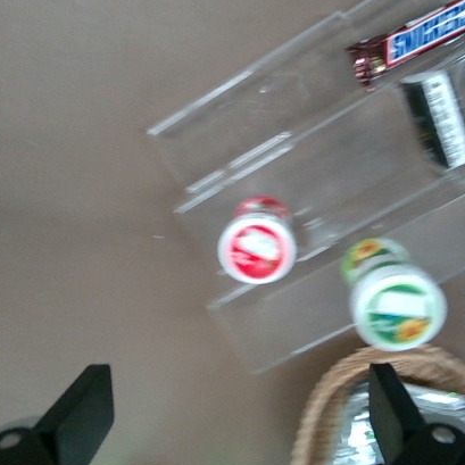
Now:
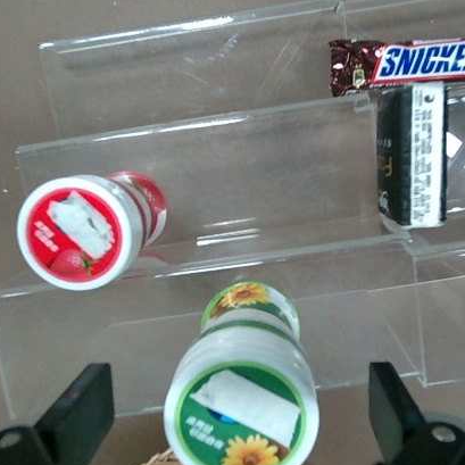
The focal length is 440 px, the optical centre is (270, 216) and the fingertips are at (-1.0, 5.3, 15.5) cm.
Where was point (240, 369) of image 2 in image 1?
[389, 289]
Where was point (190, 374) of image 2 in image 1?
[364, 301]
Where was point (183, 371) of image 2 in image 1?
[358, 301]
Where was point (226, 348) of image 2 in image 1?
[377, 281]
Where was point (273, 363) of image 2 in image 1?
[406, 279]
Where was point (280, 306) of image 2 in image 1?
[391, 247]
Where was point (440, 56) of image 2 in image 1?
[432, 27]
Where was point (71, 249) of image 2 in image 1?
[258, 260]
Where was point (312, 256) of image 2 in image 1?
[394, 211]
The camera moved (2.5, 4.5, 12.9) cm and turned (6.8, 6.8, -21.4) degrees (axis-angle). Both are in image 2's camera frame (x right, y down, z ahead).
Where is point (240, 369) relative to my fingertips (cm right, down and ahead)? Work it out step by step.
Same point in image 1: (389, 289)
Lens distortion: small
Corrected for the turn = (389, 289) rotated by (-6.8, -6.8, 21.4) degrees = (294, 370)
Disparity in x = 294 - 240 = 54 px
Pixels from centre = 294 - 270 = 24 px
Depth = (focal length * move right - pixels from centre * move ahead) / disparity = (440 * 2.5 - 24 * 12.9) / 54 = (1100 - 309.6) / 54 = 790.4 / 54 = 14.6 cm
Right of the camera = (x - centre x) * depth / focal length = (240 - 270) * 14.6 / 440 = -1.0 cm
Down from the camera = (y - centre y) * depth / focal length = (369 - 216) * 14.6 / 440 = 5.1 cm
From the fingertips = (right, down, depth) - fingertips = (-1.0, 5.1, 14.6) - (-1.0, 5.3, 15.5) = (0.0, -0.2, -0.9) cm
Between the fingers? yes
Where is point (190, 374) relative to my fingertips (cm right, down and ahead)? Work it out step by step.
Same point in image 1: (364, 301)
Lens distortion: small
Corrected for the turn = (364, 301) rotated by (-6.8, -6.8, 21.4) degrees = (266, 374)
Disparity in x = 266 - 190 = 76 px
Pixels from centre = 266 - 270 = -4 px
Depth = (focal length * move right - pixels from centre * move ahead) / disparity = (440 * 2.5 - (-4) * 12.9) / 76 = (1100 - (-51.6)) / 76 = 1151.6 / 76 = 15.2 cm
Right of the camera = (x - centre x) * depth / focal length = (190 - 270) * 15.2 / 440 = -2.8 cm
Down from the camera = (y - centre y) * depth / focal length = (374 - 216) * 15.2 / 440 = 5.5 cm
From the fingertips = (right, down, depth) - fingertips = (-2.8, 5.5, 15.2) - (-1.0, 5.3, 15.5) = (-1.8, 0.2, -0.3) cm
Between the fingers? yes
